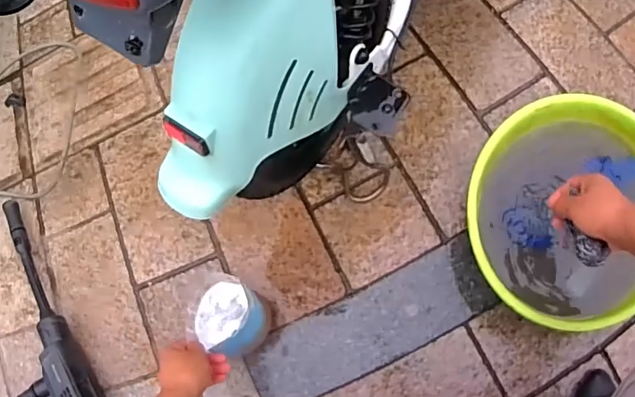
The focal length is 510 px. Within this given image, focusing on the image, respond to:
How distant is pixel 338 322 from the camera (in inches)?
29.15

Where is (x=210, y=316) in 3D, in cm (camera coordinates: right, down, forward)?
(-14.7, 17.3, 70.4)

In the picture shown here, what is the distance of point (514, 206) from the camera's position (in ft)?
2.262

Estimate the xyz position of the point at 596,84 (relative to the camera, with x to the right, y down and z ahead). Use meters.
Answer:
(0.507, -0.172, 0.800)

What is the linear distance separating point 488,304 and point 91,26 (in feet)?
2.101

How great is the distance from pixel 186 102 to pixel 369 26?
0.676 feet

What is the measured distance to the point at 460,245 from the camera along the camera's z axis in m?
0.758

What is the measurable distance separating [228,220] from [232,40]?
42.0 centimetres

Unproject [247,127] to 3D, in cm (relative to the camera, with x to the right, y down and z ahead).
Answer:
(-6.8, -6.9, 48.8)

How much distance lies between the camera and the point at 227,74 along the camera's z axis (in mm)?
458

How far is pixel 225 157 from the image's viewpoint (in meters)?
0.503

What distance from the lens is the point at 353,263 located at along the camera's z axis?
0.767 m

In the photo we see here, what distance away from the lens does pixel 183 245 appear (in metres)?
0.821

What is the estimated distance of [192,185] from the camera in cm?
52.2

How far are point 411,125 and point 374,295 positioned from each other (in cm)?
28.0

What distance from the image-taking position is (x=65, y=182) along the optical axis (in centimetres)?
89.5
